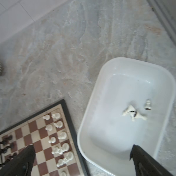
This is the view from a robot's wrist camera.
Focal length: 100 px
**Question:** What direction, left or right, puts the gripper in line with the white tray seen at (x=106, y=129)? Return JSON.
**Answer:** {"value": "right"}

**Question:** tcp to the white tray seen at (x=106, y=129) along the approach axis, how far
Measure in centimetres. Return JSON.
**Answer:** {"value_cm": 15}

